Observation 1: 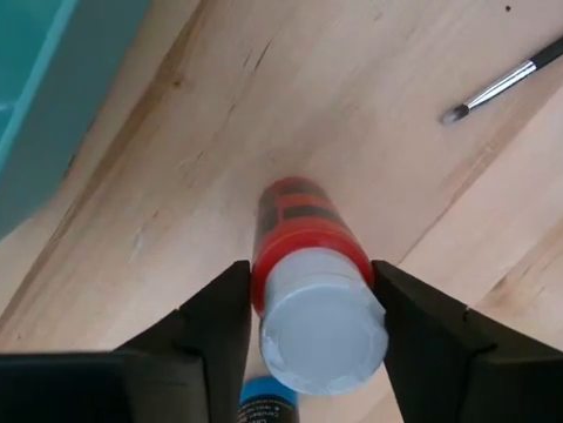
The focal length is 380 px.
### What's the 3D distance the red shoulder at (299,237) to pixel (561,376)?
6.2 cm

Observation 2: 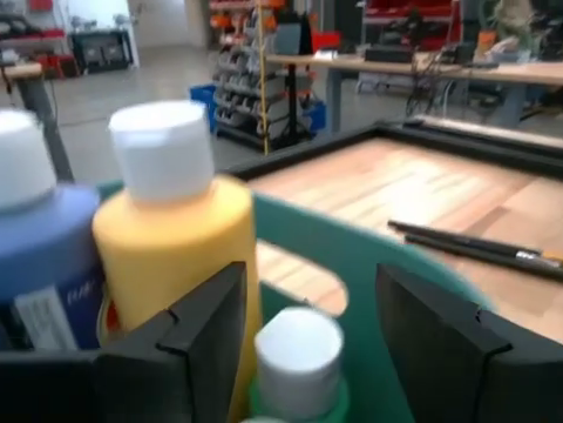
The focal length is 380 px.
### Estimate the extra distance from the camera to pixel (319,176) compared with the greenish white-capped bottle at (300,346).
38.5 cm

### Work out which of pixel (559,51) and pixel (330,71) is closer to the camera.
Pixel (559,51)

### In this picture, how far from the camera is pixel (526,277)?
29.6 cm

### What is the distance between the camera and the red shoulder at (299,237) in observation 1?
9.7 cm

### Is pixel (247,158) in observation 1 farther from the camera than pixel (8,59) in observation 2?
No

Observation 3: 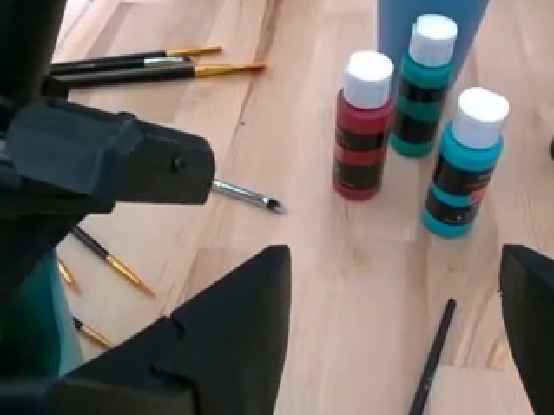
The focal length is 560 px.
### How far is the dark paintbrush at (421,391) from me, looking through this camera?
28.8 cm

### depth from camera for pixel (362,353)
30.6 cm

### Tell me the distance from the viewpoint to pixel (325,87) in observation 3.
44.3 cm

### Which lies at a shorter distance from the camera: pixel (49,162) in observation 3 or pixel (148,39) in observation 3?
Pixel (49,162) in observation 3

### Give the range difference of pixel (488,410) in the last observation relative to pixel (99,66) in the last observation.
-17.5 cm

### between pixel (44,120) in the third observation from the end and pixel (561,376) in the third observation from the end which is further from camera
Pixel (44,120) in the third observation from the end

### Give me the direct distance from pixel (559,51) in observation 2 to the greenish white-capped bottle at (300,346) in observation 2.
252.8 cm

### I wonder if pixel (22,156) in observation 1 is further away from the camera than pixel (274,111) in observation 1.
No

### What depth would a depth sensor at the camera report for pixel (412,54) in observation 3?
33.7 cm

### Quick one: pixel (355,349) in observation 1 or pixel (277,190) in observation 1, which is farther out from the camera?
Pixel (277,190) in observation 1

